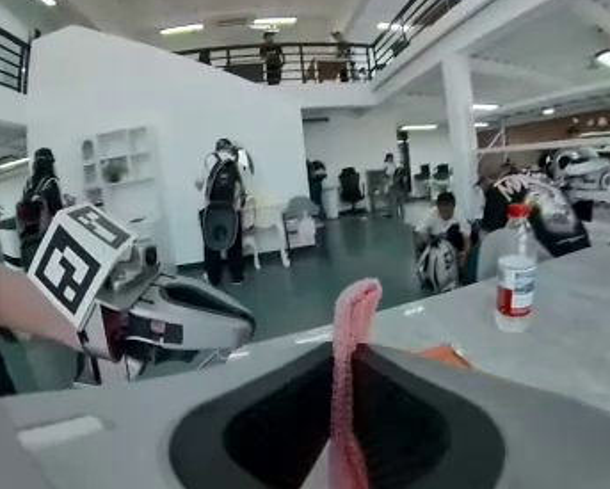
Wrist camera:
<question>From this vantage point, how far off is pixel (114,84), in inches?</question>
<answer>106.5 in or so.</answer>
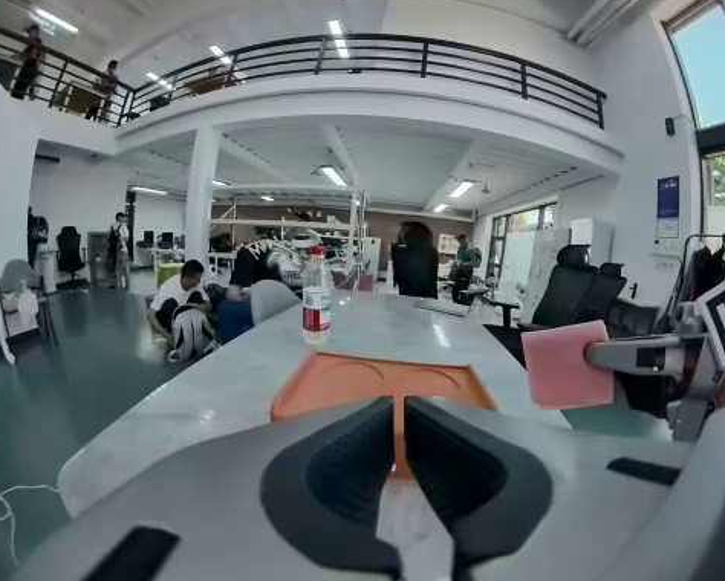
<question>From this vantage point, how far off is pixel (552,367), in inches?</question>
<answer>8.5 in or so.</answer>
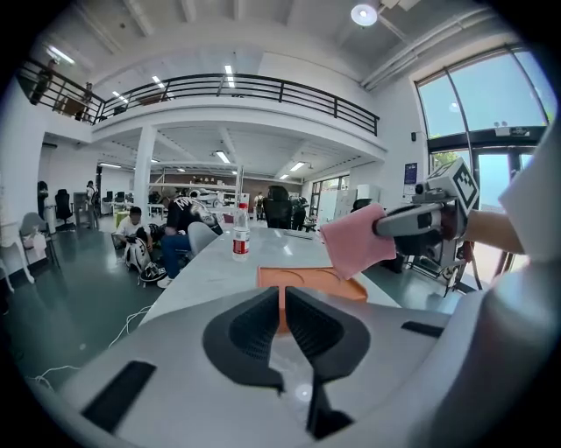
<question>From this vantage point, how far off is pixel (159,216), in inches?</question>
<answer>102.7 in or so.</answer>
